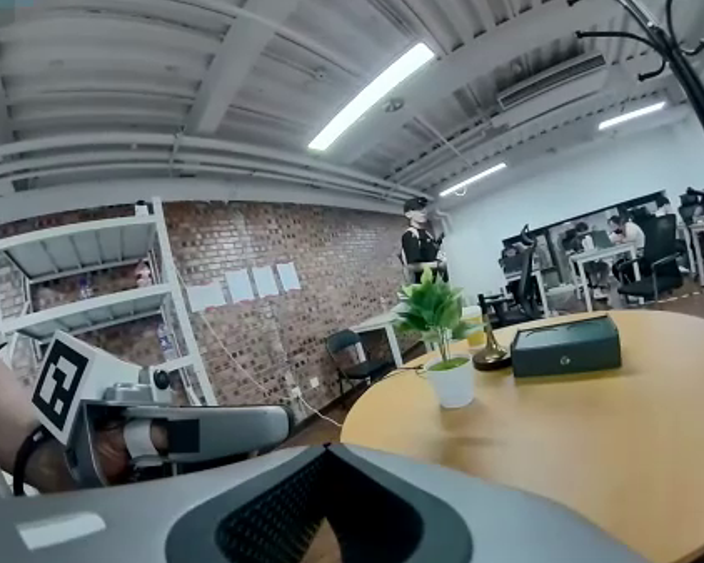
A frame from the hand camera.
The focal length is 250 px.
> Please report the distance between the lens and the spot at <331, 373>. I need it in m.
2.600 m
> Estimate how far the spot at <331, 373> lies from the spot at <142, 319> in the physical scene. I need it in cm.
187.8 cm
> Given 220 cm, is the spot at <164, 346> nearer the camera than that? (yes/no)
Yes
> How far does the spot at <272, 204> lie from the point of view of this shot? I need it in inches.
106.7 in
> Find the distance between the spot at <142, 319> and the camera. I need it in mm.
1483 mm
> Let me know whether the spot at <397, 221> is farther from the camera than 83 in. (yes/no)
Yes
